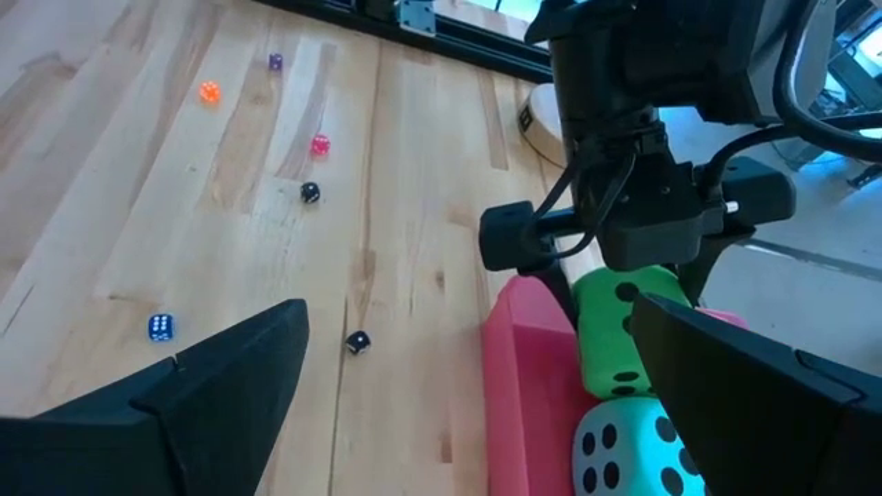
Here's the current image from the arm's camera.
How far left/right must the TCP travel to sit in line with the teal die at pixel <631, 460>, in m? right 0.116 metres
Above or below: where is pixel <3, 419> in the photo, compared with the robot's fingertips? below
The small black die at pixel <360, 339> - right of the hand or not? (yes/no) no
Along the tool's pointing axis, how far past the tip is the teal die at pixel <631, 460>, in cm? 12.8 centimetres
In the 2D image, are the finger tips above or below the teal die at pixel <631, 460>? above
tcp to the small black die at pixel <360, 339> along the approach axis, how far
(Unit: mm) 200 millimetres
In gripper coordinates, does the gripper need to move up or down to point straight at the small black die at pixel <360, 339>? down
